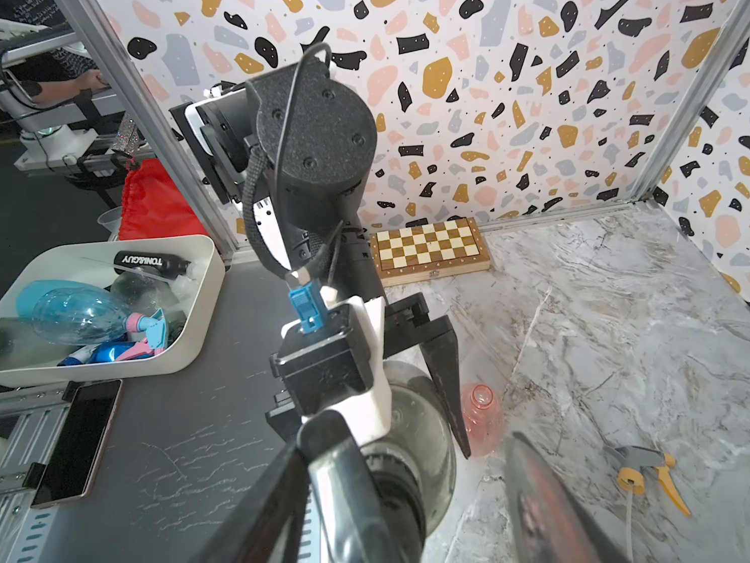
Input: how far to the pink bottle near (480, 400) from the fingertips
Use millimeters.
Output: About 364 mm.
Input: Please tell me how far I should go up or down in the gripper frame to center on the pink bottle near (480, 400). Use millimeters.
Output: 252 mm down.
